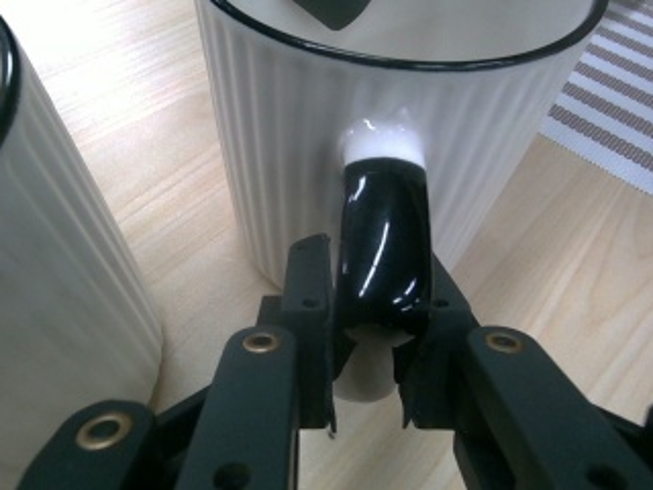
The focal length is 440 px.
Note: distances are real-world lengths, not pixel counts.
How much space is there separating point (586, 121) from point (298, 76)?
20.1cm

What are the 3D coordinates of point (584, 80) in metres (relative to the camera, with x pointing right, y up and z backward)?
(0.136, 0.087, -0.235)

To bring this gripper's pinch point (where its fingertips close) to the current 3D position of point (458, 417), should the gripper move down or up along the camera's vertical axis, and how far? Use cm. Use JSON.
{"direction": "down", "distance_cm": 2.2}

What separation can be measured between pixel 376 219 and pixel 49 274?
5.3 cm

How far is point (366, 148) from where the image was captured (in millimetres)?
69

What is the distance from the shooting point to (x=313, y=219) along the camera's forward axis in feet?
0.313

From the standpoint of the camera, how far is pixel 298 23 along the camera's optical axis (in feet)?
0.396

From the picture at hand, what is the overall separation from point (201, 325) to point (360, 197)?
3.88 inches

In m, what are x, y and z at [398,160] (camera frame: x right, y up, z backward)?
(0.011, 0.013, -0.068)

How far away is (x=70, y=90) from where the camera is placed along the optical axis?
0.676ft

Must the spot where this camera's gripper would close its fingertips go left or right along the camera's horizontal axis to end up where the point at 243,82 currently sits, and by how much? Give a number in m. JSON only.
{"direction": "left", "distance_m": 0.020}

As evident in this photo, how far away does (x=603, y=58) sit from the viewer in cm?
24.9

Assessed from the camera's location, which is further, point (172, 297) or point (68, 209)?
point (172, 297)

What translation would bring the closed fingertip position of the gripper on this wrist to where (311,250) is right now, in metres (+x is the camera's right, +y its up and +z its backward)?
(-0.010, 0.006, 0.019)

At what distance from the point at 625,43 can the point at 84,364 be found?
313mm

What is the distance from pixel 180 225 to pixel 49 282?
0.321 ft

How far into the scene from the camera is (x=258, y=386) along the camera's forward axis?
6.1 cm

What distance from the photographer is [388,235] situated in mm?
62

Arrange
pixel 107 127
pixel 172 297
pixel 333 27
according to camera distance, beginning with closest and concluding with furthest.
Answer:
1. pixel 333 27
2. pixel 172 297
3. pixel 107 127

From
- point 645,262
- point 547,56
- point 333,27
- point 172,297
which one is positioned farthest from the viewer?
point 645,262

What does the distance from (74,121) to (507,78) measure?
19.3 centimetres

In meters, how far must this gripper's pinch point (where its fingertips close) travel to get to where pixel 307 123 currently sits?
0.049

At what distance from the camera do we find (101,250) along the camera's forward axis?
3.47 inches

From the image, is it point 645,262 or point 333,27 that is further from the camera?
point 645,262

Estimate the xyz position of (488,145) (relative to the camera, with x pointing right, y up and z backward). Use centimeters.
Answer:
(2.8, 1.7, -7.7)

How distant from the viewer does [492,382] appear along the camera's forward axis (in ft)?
0.204
